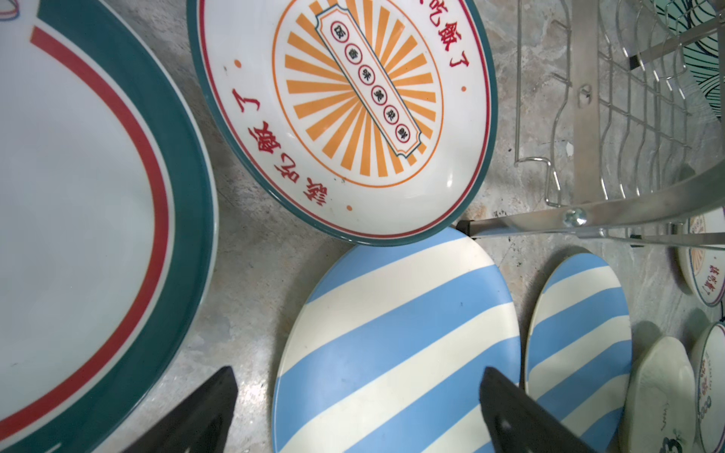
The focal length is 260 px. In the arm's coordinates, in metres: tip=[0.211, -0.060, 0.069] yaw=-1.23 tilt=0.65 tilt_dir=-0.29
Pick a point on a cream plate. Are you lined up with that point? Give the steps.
Cream plate: at (351, 90)
Where the gripper would land if lowered straight down: (312, 330)
Error right in the image: about 0.023 m
Error up in the image: about 0.138 m
Image right, in the arm's axes = (cos(yaw), sin(yaw)) = (cos(-1.23), sin(-1.23)) = (0.334, -0.942)
Image up, in the arm's axes = (-sin(yaw), cos(yaw)) = (0.942, 0.334)
Move = error right * image right + error up * image up = 0.023 * (0.334, -0.942) + 0.138 * (0.942, 0.334) = (0.138, 0.024) m
Target = tip + move = (0.211, -0.060) + (0.138, 0.024) = (0.349, -0.036) m
Length of the move = sqrt(0.138^2 + 0.024^2) = 0.140 m
Lined up (within 0.02 m)? 0.140 >= 0.02, so no
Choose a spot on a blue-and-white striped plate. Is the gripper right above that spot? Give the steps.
Blue-and-white striped plate: at (406, 321)
Where the gripper would land if lowered straight down: (312, 330)
Error right in the image: about 0.069 m
Error up in the image: about -0.004 m
Image right, in the arm's axes = (cos(yaw), sin(yaw)) = (cos(-1.23), sin(-1.23)) = (0.334, -0.942)
Image up, in the arm's axes = (-sin(yaw), cos(yaw)) = (0.942, 0.334)
Move = error right * image right + error up * image up = 0.069 * (0.334, -0.942) + (-0.004) * (0.942, 0.334) = (0.019, -0.066) m
Target = tip + move = (0.211, -0.060) + (0.019, -0.066) = (0.230, -0.126) m
Length of the move = sqrt(0.019^2 + (-0.066)^2) = 0.069 m
Lined up (within 0.02 m)? 0.069 >= 0.02, so no
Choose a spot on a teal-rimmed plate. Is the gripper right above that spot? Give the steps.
Teal-rimmed plate: at (109, 194)
Where the gripper would land if lowered straight down: (312, 330)
Error right in the image: about -0.095 m
Error up in the image: about 0.069 m
Image right, in the arm's axes = (cos(yaw), sin(yaw)) = (cos(-1.23), sin(-1.23)) = (0.334, -0.942)
Image up, in the arm's axes = (-sin(yaw), cos(yaw)) = (0.942, 0.334)
Move = error right * image right + error up * image up = -0.095 * (0.334, -0.942) + 0.069 * (0.942, 0.334) = (0.033, 0.113) m
Target = tip + move = (0.211, -0.060) + (0.033, 0.113) = (0.244, 0.053) m
Length of the move = sqrt(0.033^2 + 0.113^2) = 0.118 m
Lined up (within 0.02 m)? 0.118 >= 0.02, so no
